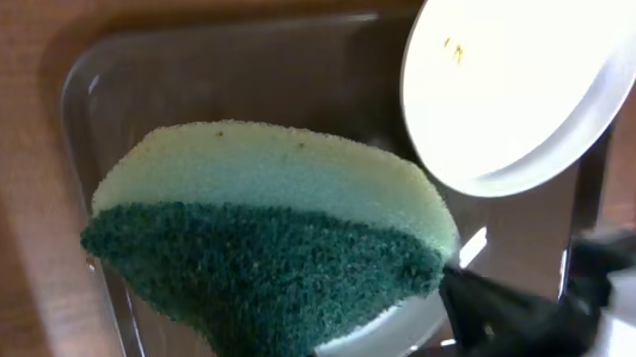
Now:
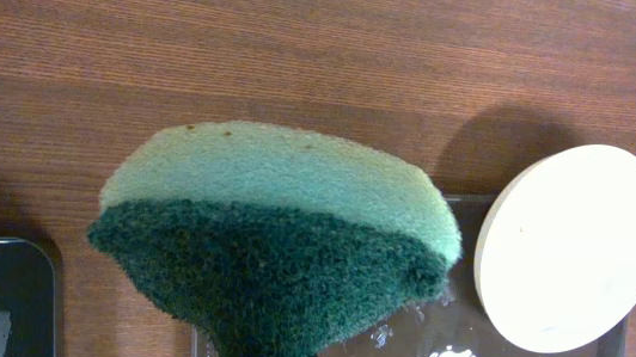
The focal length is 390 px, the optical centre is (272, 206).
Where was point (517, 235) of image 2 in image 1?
[468, 58]
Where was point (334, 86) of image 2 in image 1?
out of view
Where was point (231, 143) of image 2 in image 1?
moved
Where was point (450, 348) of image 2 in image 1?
hidden
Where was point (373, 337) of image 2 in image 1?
hidden
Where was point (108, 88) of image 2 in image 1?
out of view
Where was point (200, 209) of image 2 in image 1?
moved
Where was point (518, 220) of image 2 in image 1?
[468, 37]
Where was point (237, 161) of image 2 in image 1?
moved
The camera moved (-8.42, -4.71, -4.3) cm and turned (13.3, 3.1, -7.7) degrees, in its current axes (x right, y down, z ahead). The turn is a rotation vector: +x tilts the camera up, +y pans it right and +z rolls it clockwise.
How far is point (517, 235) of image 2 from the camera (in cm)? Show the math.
In image 1: (468, 58)
Lens distortion: small
With the camera's turn undone = (468, 58) rotated by (-13.3, -3.1, 7.7) degrees = (444, 181)
Shift in x = 444 - 517 = -73 px
Pixels from centre = 444 - 272 = 172 px
Depth = (focal length * move right - pixels from centre * move ahead) / shift = (390 * (-8.42) - 172 * (-4.3)) / (-73) = (-3283.8 - (-739.6)) / (-73) = -2544.2 / (-73) = 34.9 cm
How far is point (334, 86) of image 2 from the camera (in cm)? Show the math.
In image 1: out of view, so can't triangulate
Estimated depth ≈ 31.4 cm
